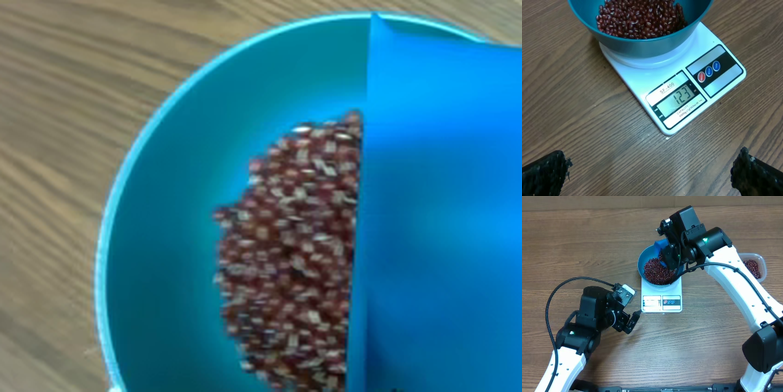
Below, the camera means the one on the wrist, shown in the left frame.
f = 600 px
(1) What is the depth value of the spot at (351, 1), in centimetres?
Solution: about 29.7 cm
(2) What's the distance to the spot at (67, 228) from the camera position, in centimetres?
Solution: about 32.1 cm
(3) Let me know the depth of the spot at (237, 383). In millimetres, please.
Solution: about 232 mm
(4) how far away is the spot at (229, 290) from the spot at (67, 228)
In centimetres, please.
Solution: about 11.8 cm
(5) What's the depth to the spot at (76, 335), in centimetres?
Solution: about 31.3 cm
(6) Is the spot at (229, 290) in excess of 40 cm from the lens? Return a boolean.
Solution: false
